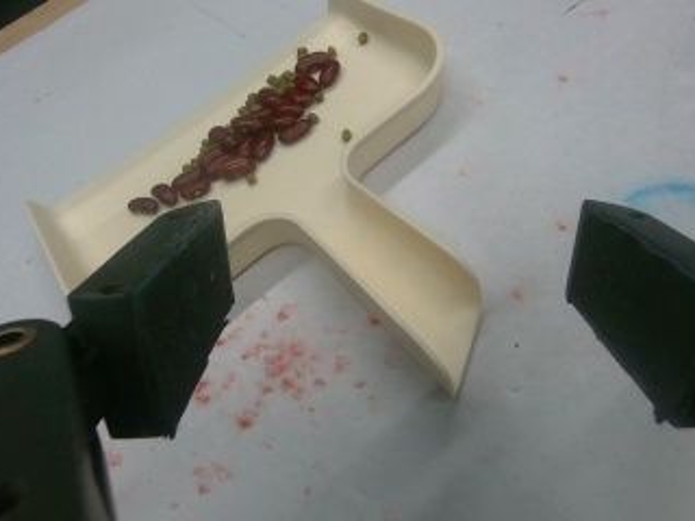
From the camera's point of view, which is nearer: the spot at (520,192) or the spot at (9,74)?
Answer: The spot at (520,192).
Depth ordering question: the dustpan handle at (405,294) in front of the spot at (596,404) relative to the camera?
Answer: Nope.
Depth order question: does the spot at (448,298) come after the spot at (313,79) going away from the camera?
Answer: Nope.
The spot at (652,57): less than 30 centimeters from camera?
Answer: Yep.
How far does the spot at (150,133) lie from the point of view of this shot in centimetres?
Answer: About 23.8 centimeters.
